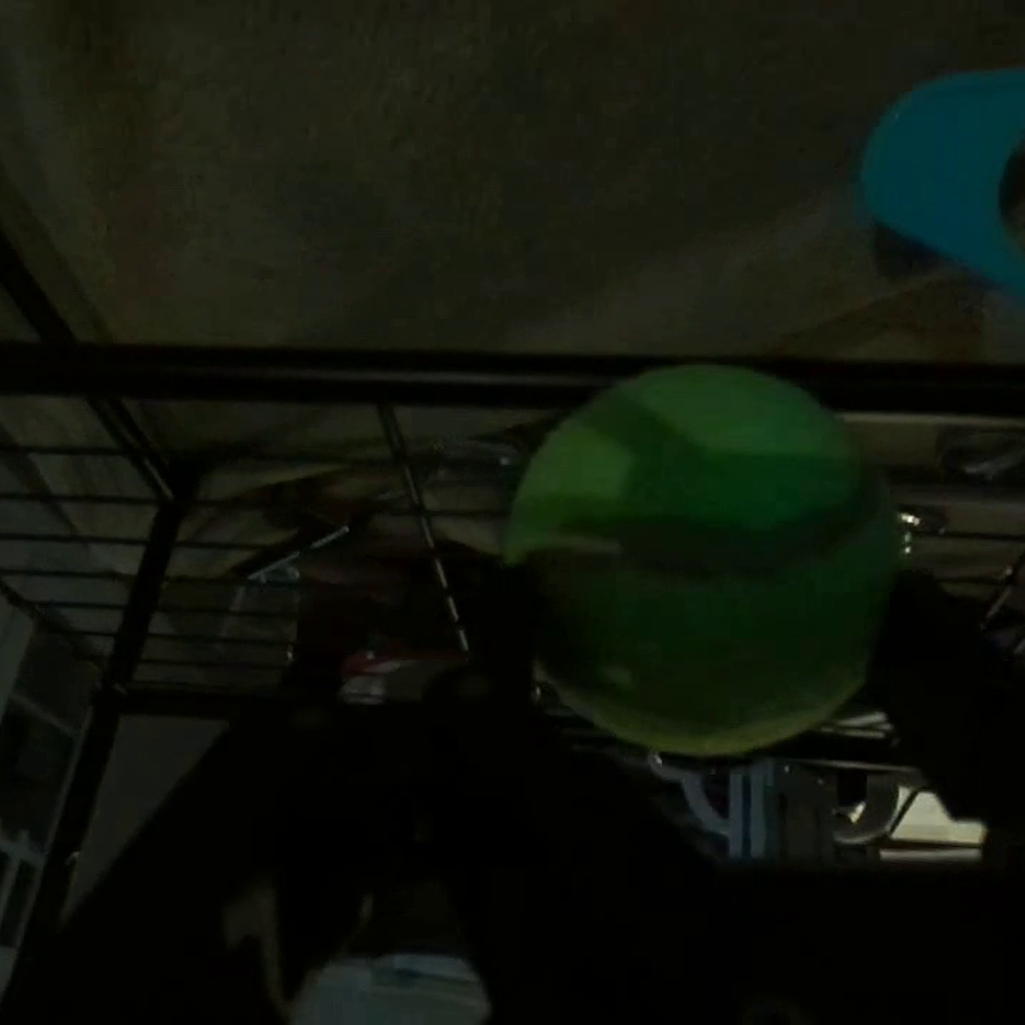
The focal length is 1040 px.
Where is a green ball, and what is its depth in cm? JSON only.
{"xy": [702, 538], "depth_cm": 15.6}
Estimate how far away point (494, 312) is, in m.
0.442
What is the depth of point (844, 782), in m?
0.822
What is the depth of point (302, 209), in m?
0.399
